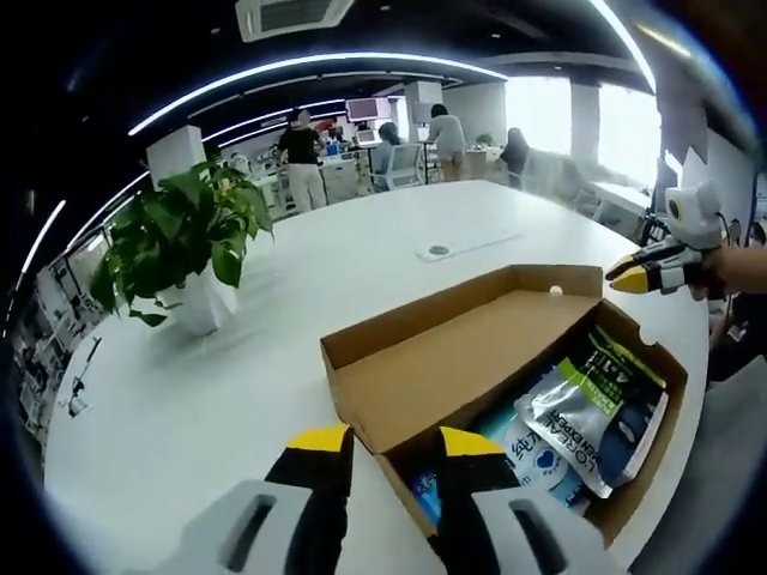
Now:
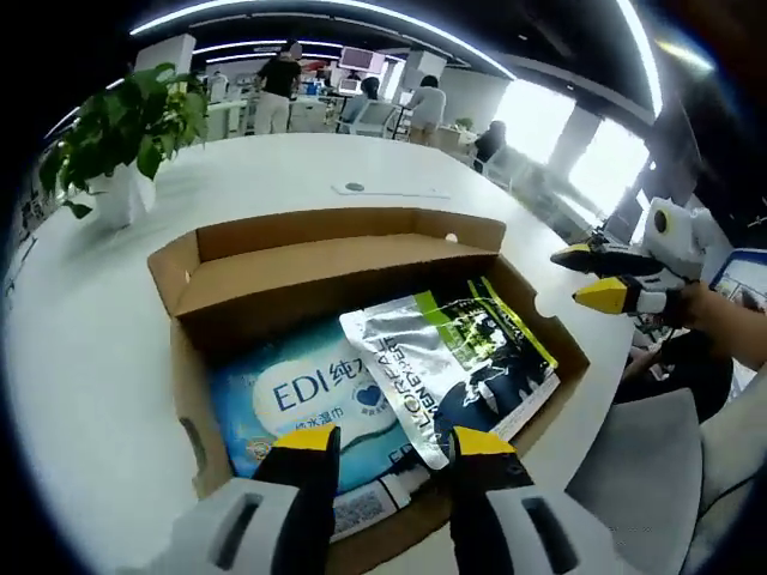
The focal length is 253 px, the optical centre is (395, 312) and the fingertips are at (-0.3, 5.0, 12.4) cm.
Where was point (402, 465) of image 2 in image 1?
[573, 502]
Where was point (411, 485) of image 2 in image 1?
[577, 515]
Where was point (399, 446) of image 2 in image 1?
[572, 489]
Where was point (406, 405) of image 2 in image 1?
[578, 459]
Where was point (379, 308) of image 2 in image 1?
[538, 387]
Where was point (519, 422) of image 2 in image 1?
[648, 443]
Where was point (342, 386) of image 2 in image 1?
[524, 459]
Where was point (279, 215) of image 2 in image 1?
[396, 309]
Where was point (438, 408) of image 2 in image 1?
[598, 454]
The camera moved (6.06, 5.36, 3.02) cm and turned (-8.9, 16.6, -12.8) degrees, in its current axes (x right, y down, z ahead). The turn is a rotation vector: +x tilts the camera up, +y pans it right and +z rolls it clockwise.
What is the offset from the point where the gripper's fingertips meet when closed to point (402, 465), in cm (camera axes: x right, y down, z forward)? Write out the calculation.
Same point in image 1: (573, 502)
Lens distortion: too large to triangulate
Estimated depth ≈ 14.5 cm
Right of the camera ≈ 0.4 cm
Down from the camera ≈ 10.1 cm
From the fingertips = (right, down, depth) − fingertips = (0.4, 10.1, 14.5) − (-0.3, 5.0, 12.4) = (0.7, 5.1, 2.1) cm
Between the fingers? no
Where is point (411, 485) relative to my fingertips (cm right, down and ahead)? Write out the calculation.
Same point in image 1: (577, 515)
Lens distortion: too large to triangulate
Estimated depth ≈ 14.3 cm
Right of the camera ≈ 1.1 cm
Down from the camera ≈ 11.9 cm
From the fingertips = (right, down, depth) − fingertips = (1.1, 11.9, 14.3) − (-0.3, 5.0, 12.4) = (1.4, 6.9, 1.9) cm
Between the fingers? no
